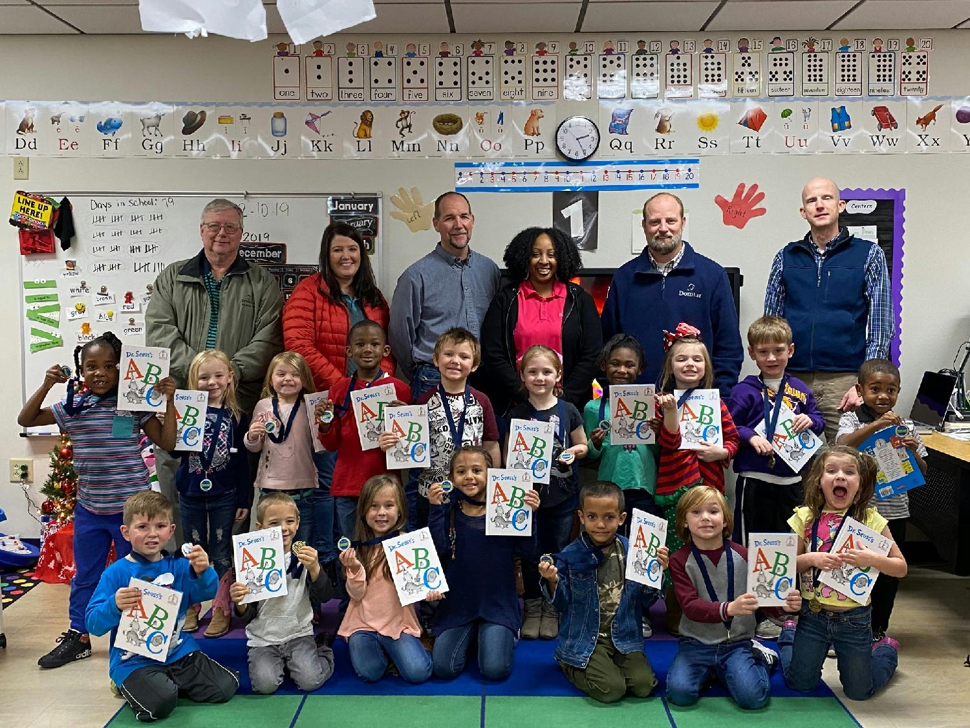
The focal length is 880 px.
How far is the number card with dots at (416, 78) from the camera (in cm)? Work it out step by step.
Edges: (415, 56), (415, 101)
Real size: about 23.9 cm
Size in the image = 101 - 56 = 45 px
Depth = focal length * real size / size in the image = 880 * 23.9 / 45 = 467.4 cm
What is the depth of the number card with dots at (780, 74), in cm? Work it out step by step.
Edges: (780, 51), (780, 96)
Real size: about 24.2 cm
Size in the image = 96 - 51 = 45 px
Depth = focal length * real size / size in the image = 880 * 24.2 / 45 = 473.2 cm
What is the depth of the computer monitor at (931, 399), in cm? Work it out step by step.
Edges: (944, 370), (926, 426)
Real size: about 29.7 cm
Size in the image = sqrt((944 - 926)^2 + (426 - 370)^2) = 59 px
Depth = focal length * real size / size in the image = 880 * 29.7 / 59 = 443.0 cm
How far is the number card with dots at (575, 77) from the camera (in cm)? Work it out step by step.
Edges: (579, 53), (577, 101)
Real size: about 25.2 cm
Size in the image = sqrt((579 - 577)^2 + (101 - 53)^2) = 48 px
Depth = focal length * real size / size in the image = 880 * 25.2 / 48 = 462.0 cm
